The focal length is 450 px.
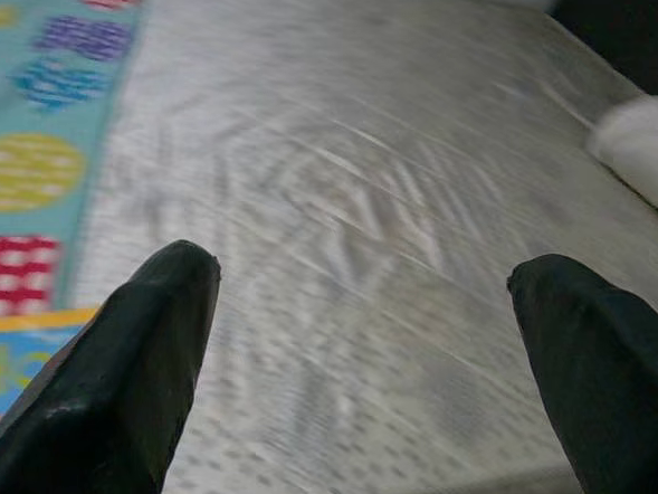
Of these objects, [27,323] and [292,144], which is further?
[292,144]

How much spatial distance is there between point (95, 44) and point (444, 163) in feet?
1.94

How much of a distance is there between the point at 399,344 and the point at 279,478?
0.18 m

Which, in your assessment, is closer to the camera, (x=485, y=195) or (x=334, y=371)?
(x=334, y=371)

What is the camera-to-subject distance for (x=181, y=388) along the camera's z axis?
3.16 inches

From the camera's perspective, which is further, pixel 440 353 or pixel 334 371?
pixel 440 353

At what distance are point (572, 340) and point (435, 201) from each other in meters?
0.59

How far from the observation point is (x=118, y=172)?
0.55 m

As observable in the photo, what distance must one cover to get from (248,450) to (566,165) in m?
0.74

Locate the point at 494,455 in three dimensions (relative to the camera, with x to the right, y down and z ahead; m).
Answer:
(0.151, 0.190, 0.408)

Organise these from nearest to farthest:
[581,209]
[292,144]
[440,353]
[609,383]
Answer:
[609,383] < [440,353] < [292,144] < [581,209]

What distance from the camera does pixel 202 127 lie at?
64.5 centimetres

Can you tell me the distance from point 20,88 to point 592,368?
0.74 meters

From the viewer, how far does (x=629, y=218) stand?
746 mm

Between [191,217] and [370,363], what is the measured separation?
262mm

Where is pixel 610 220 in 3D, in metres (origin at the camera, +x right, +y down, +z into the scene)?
(0.455, -0.042, 0.727)

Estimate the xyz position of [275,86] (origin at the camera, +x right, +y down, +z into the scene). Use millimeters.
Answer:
(-91, -273, 769)

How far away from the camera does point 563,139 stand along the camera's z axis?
0.89 meters

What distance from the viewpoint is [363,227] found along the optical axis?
1.893ft

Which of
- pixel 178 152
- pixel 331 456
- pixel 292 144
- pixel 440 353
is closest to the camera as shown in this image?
pixel 331 456

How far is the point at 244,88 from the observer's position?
2.440 ft

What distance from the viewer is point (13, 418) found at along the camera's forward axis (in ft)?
0.17

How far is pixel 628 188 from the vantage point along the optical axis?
81.8 centimetres
